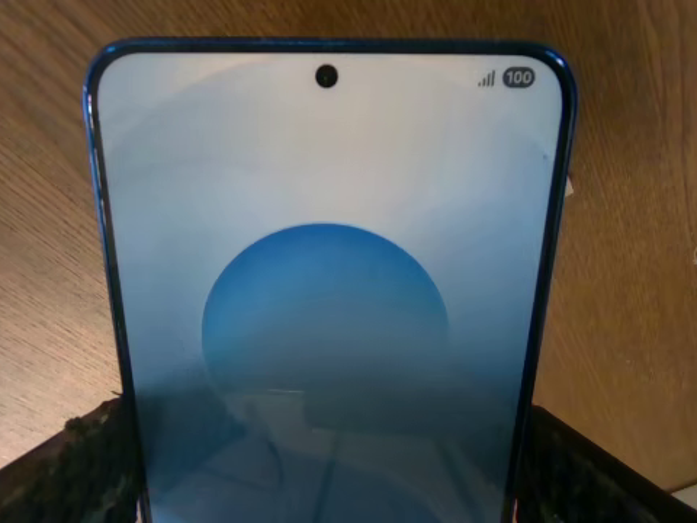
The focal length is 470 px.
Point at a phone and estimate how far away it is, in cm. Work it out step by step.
Pixel: (330, 173)
Endpoints: (109, 281), (548, 281)
Apparent size = 548 − 109 = 439 px
True size ≈ 7.3 cm
Depth = focal length × true size ÷ apparent size = 470 × 7.3 ÷ 439 = 7.8 cm
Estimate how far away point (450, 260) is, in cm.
7.6
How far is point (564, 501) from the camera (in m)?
0.08
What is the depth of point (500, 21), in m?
0.14
